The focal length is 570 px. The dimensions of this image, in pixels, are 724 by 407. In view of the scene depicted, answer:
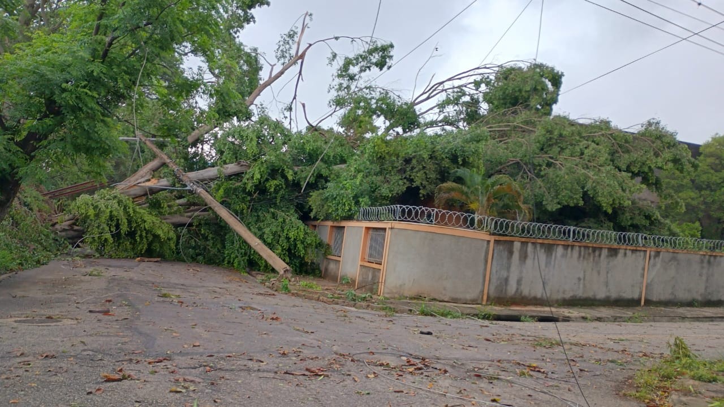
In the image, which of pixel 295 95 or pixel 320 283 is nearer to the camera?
pixel 320 283

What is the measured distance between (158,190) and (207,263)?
2.82 m

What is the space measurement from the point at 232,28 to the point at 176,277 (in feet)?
44.3

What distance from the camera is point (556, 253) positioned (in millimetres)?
13227

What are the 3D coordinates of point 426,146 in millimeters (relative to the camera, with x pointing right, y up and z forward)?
(1675, 1498, 14852)

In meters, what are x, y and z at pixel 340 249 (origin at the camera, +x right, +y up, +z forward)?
(-0.59, -1.27, 15.88)

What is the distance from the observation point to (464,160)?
1495cm

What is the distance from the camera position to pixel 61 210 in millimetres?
18953

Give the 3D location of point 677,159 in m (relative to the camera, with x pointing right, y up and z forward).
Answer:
(9.00, 1.25, 16.22)

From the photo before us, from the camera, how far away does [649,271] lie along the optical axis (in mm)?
14781

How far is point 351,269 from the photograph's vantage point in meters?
14.7

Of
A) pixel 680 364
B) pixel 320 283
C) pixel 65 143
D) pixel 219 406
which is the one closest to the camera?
pixel 219 406

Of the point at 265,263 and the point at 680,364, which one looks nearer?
the point at 680,364

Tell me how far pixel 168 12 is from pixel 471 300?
8213 millimetres

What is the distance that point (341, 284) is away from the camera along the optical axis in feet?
48.6

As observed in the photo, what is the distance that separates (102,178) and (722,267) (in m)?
16.3

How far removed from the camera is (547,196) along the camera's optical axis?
15.4 meters

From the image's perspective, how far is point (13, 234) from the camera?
1479 centimetres

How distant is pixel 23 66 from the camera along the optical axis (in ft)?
27.5

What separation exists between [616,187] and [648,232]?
3709mm

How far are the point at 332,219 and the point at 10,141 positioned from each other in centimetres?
855

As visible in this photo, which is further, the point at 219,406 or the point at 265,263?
the point at 265,263

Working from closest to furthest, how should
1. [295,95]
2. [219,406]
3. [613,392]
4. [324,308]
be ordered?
[219,406]
[613,392]
[324,308]
[295,95]
